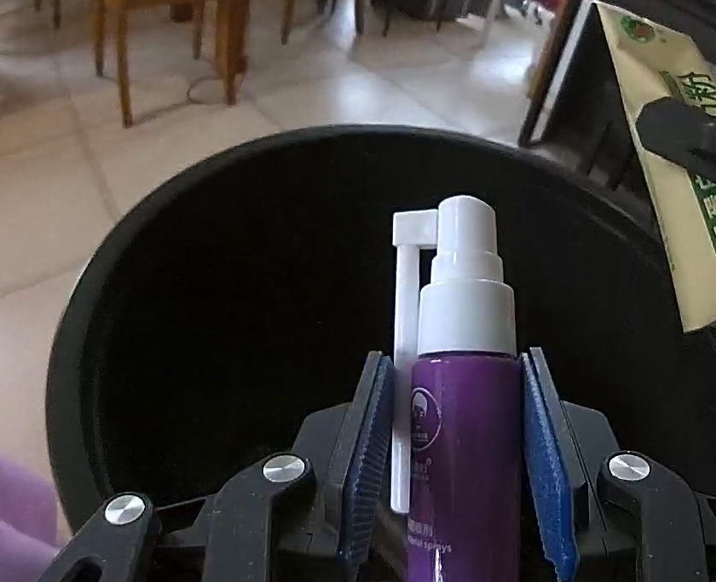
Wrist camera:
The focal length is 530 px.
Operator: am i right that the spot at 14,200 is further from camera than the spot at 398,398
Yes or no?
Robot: Yes
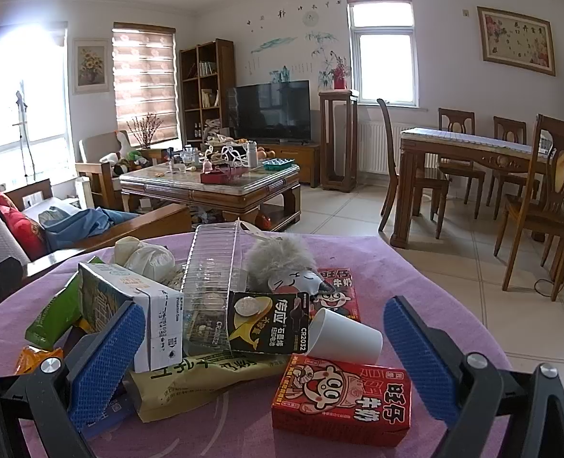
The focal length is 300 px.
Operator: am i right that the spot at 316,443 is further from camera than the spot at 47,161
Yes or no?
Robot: No
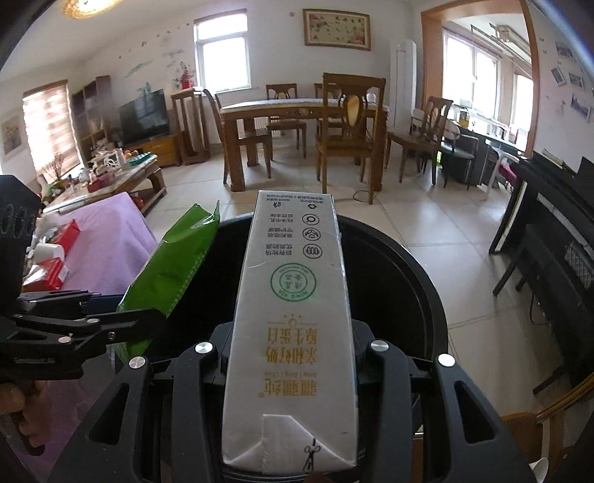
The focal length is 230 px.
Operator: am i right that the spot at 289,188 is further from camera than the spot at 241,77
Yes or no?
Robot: No
